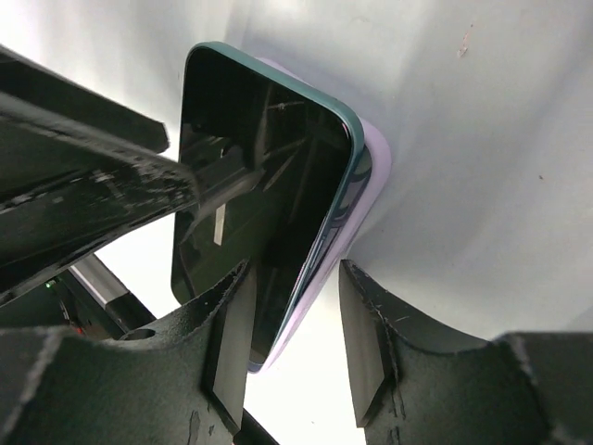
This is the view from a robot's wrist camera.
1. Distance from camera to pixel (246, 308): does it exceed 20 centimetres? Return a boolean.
False
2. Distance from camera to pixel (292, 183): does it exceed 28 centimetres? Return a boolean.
False
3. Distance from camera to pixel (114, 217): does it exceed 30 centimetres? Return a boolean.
False
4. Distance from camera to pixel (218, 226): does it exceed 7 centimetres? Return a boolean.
True
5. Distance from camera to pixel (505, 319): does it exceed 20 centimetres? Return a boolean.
False
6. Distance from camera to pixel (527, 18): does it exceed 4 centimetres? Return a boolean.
True
